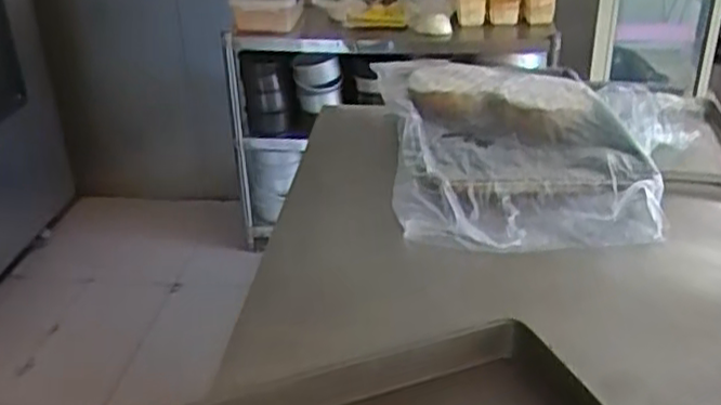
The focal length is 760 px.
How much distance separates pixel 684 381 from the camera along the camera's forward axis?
939mm

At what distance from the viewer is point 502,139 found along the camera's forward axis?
1.530 metres

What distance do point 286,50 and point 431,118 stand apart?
0.922 metres

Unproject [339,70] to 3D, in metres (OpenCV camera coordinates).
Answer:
(-0.070, -0.434, 2.491)

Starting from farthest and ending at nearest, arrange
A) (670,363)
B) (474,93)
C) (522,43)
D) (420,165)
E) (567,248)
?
(522,43), (474,93), (420,165), (567,248), (670,363)

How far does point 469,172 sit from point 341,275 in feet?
0.934

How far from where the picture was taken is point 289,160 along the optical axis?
2440mm

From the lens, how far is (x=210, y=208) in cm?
285.9

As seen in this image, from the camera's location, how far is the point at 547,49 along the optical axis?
2.505 m

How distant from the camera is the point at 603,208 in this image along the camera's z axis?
1.261 meters

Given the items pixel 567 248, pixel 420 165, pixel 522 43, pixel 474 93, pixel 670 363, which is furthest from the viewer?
pixel 522 43

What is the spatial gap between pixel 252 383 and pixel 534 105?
3.197 feet

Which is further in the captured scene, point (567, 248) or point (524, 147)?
point (524, 147)

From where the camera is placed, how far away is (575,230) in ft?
4.033

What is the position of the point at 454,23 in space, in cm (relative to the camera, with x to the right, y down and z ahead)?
(32.0, -61.2, 258.1)

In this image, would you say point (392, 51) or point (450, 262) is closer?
point (450, 262)

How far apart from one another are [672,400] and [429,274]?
429mm

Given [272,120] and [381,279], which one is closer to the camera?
[381,279]

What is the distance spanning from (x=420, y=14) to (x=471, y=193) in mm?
1351

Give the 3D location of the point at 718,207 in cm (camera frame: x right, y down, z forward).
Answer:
(62.8, 0.9, 132.6)

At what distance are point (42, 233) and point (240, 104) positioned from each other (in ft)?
2.684

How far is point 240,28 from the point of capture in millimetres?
2369

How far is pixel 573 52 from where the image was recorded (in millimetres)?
2688
